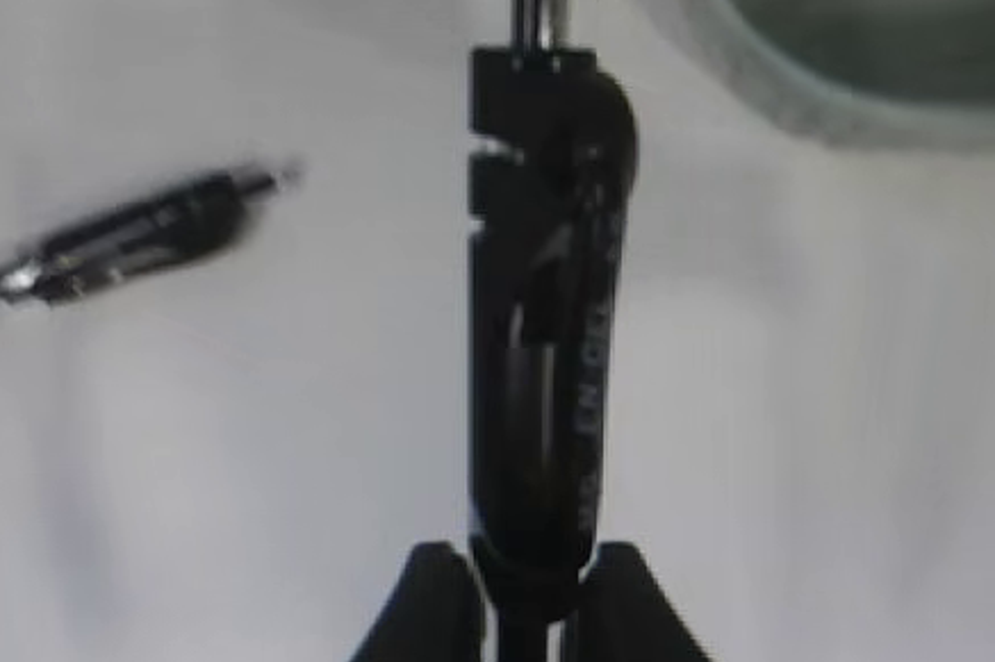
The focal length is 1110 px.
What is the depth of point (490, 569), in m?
0.110
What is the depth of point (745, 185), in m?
0.236
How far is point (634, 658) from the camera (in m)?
0.091
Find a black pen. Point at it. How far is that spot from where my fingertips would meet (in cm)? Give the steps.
Where the fingertips would meet: at (517, 575), depth ≈ 12.1 cm
Black pen: at (187, 224), depth ≈ 24.0 cm
Ahead = object depth − fingertip depth = 24.0 − 12.1 = 11.9 cm
Right of the fingertips ≈ -7.2 cm
Down from the fingertips ≈ -5.1 cm
Straight-line distance = √(ahead² + right² + down²) = √(11.9² + (-7.2)² + (-5.1)²) = 14.8 cm
